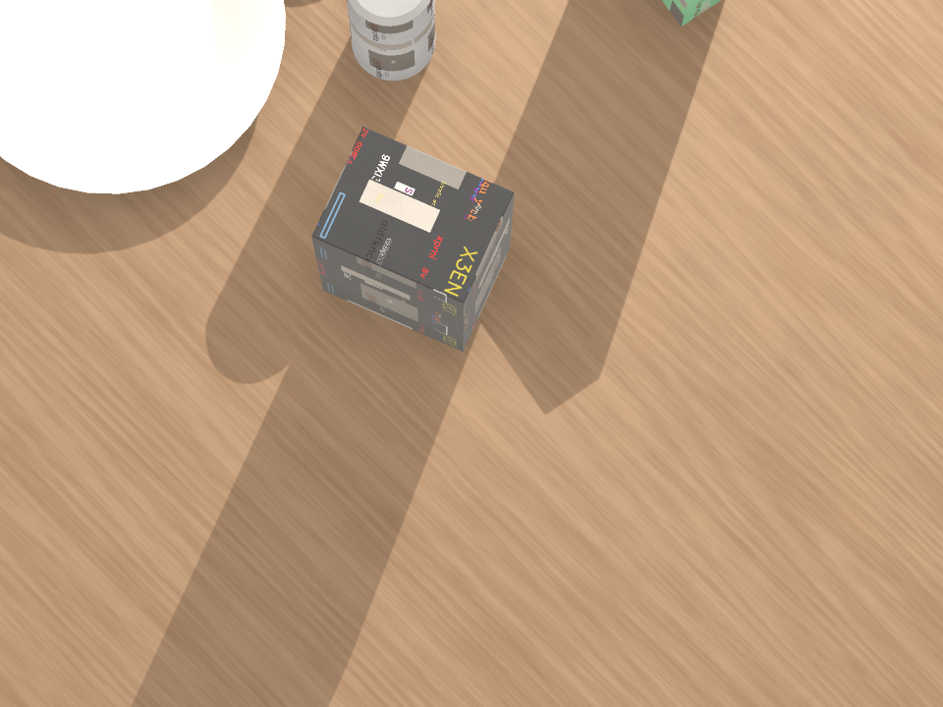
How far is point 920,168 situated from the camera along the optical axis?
194.4 cm

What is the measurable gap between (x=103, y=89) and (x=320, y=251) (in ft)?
0.752

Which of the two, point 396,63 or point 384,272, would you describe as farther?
point 396,63

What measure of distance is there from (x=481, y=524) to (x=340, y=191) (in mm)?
251

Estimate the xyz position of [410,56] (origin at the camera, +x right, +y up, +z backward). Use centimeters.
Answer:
(-3.8, 18.3, -190.0)

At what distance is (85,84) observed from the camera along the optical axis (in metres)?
1.946

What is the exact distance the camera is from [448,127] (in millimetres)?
1947

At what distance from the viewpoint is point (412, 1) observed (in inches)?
71.73

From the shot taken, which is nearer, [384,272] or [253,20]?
[384,272]

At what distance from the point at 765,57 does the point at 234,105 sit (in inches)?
13.30

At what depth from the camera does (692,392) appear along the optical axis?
191.8 cm

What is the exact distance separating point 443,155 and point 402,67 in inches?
2.54

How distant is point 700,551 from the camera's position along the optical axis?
6.237ft

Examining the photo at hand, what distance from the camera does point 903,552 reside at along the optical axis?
190.2 cm

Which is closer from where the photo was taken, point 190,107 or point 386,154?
point 386,154

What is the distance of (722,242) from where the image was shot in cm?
193.5

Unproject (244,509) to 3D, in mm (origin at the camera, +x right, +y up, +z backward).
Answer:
(-140, -96, -1904)

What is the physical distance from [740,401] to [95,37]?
46.7 centimetres

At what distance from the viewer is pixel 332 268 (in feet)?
6.033

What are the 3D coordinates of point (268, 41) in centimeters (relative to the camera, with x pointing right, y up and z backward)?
(-12.7, 19.6, -193.5)

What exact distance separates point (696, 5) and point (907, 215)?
18.7 centimetres
